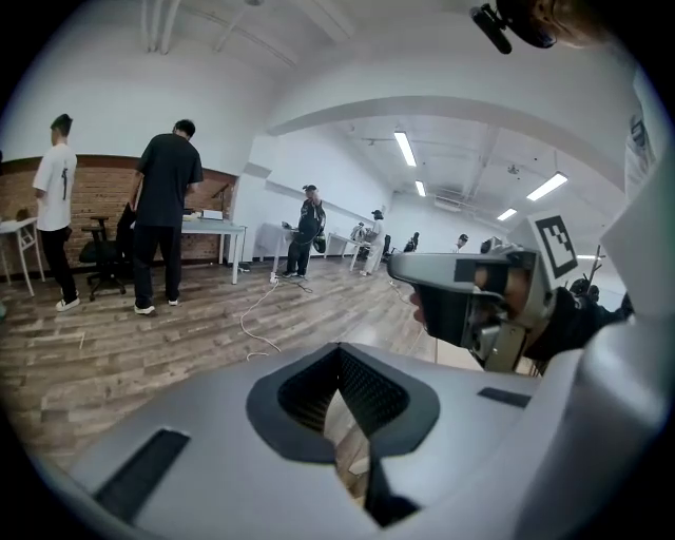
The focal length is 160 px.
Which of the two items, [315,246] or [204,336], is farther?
[315,246]

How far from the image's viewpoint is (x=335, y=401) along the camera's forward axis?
2.976 ft

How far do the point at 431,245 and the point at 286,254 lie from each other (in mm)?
4909

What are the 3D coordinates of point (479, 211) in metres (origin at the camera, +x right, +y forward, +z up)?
(4.929, 4.241, 1.976)

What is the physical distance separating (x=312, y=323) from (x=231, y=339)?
0.826m

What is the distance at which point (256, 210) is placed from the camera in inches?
88.09

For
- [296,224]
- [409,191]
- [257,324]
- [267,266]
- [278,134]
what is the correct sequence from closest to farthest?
1. [257,324]
2. [278,134]
3. [267,266]
4. [296,224]
5. [409,191]

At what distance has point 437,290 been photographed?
0.457ft

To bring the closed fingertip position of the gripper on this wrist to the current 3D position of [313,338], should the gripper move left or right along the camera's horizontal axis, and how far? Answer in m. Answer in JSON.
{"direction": "left", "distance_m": 0.231}

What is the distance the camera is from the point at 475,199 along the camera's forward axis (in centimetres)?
400.5

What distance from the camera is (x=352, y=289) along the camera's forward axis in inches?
113.86

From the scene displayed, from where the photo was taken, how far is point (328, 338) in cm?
152.4

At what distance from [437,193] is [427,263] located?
614.5 centimetres

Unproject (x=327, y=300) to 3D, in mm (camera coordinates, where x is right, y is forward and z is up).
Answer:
(-134, 2262, -457)

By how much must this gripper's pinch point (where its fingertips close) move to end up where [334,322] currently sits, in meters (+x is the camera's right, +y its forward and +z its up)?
(-0.030, 1.699, -0.578)

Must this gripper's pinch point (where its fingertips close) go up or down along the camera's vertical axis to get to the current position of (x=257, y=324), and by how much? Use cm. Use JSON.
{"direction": "down", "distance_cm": 48.4}

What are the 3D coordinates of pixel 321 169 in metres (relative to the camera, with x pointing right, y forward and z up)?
(-0.315, 2.909, 2.010)

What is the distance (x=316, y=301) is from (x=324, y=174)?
2569mm

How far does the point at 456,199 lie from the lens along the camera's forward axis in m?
4.372

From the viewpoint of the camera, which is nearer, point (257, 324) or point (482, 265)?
point (482, 265)

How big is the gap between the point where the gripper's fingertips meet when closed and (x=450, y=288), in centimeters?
9.7

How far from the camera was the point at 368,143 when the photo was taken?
314.5cm

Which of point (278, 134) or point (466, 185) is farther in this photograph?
point (466, 185)

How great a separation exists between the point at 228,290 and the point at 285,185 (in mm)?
1934

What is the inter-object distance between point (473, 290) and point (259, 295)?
6.703ft

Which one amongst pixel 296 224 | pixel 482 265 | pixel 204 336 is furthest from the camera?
pixel 296 224

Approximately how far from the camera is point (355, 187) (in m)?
4.009
